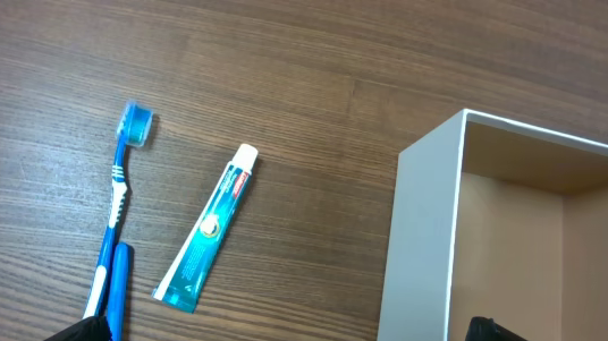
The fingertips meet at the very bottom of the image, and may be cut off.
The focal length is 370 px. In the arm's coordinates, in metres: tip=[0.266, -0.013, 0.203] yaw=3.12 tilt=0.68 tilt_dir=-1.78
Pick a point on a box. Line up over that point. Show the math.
Box: at (520, 248)
Where the gripper would land: (247, 298)
Error right in the image ≈ 0.260 m
Error up in the image ≈ 0.049 m
Image right, in the arm's axes = (cos(yaw), sin(yaw)) = (cos(3.12), sin(3.12)) = (-1.000, 0.022)
Image up, in the arm's axes = (-sin(yaw), cos(yaw)) = (-0.022, -1.000)
Move = error right · image right + error up · image up = 0.260 · (-1.000, 0.022) + 0.049 · (-0.022, -1.000) = (-0.261, -0.043) m
Target = tip + move = (0.266, -0.013) + (-0.261, -0.043) = (0.005, -0.056) m
Distance to move = √((-0.261)² + (-0.043)²) = 0.265 m
Lined up before the move (within 0.02 m)? 0.265 ≥ 0.02, so no
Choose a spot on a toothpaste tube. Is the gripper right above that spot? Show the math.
Toothpaste tube: at (177, 292)
Where the gripper would land: (247, 298)
Error right in the image ≈ -0.056 m
Error up in the image ≈ 0.004 m
Image right, in the arm's axes = (cos(yaw), sin(yaw)) = (cos(3.12), sin(3.12)) = (-1.000, 0.022)
Image up, in the arm's axes = (-sin(yaw), cos(yaw)) = (-0.022, -1.000)
Move = error right · image right + error up · image up = -0.056 · (-1.000, 0.022) + 0.004 · (-0.022, -1.000) = (0.056, -0.005) m
Target = tip + move = (0.266, -0.013) + (0.056, -0.005) = (0.322, -0.018) m
Distance to move = √(0.056² + (-0.005)²) = 0.056 m
Lined up (within 0.02 m)? 0.056 ≥ 0.02, so no
